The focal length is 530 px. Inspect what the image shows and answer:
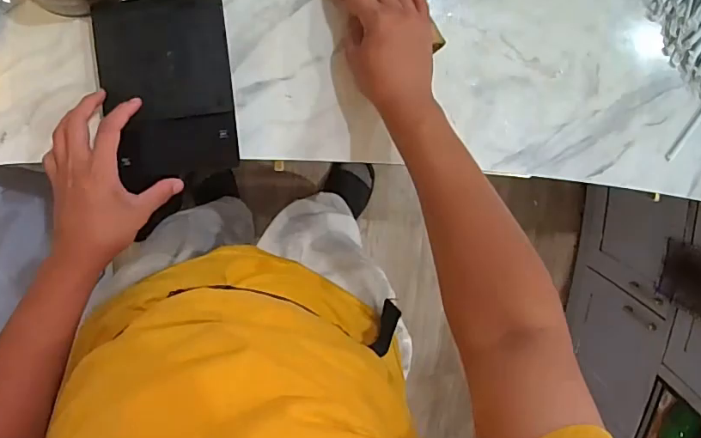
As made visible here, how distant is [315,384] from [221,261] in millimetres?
222

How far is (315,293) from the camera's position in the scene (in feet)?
1.66

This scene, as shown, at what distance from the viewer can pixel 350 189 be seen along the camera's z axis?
1398 millimetres

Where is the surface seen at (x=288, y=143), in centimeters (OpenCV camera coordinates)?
(-6.1, -7.7, 53.8)

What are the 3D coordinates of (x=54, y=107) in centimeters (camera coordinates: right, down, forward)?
(-30.2, -12.7, 48.6)

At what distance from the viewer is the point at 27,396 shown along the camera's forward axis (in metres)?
0.35

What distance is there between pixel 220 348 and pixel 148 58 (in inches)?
11.90

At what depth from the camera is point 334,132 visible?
1.791ft

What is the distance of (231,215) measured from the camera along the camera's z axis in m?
1.17

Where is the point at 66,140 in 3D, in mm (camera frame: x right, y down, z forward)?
(-256, -78, 433)

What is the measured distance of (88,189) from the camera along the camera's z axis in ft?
1.38

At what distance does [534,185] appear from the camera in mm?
1501

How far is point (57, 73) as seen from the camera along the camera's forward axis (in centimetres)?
47.8

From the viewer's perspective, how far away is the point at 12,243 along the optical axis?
2.253 ft
